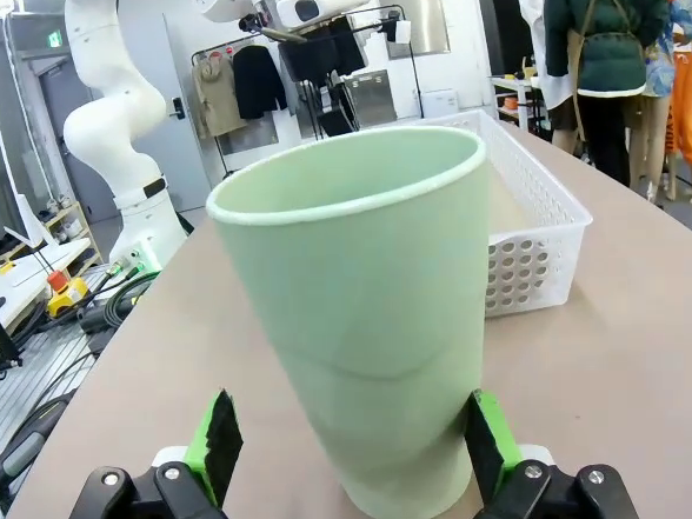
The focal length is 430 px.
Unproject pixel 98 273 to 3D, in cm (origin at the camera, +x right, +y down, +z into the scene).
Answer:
(-63.6, 3.2, 97.4)

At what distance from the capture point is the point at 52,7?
9.476 feet

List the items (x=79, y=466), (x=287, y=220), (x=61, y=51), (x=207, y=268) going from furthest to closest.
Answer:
(x=61, y=51) > (x=207, y=268) > (x=79, y=466) > (x=287, y=220)

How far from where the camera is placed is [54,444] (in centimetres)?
25.3

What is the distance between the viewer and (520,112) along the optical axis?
8.629ft

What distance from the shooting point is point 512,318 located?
28.6cm

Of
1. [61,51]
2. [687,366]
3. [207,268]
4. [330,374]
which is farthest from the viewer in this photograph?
[61,51]

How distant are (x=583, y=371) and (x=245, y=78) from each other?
3.846 m

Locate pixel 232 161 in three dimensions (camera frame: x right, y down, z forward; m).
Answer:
(-1.109, -0.960, 4.028)

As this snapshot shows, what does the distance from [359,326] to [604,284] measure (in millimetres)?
279

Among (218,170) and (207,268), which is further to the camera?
(218,170)

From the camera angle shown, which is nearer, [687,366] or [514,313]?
[687,366]

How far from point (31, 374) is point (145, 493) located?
754 millimetres

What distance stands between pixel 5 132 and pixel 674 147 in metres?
4.563

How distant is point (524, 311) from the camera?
11.36 inches

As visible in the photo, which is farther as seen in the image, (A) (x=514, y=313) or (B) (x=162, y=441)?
(A) (x=514, y=313)

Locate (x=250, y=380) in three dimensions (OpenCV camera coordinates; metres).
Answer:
(-0.068, 0.085, 0.288)

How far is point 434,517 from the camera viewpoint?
169 millimetres

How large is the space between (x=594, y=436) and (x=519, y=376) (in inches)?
2.47

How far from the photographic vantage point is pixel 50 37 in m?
3.026

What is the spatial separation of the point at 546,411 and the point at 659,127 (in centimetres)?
215.4

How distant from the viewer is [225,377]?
296 millimetres

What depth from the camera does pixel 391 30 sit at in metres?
0.406
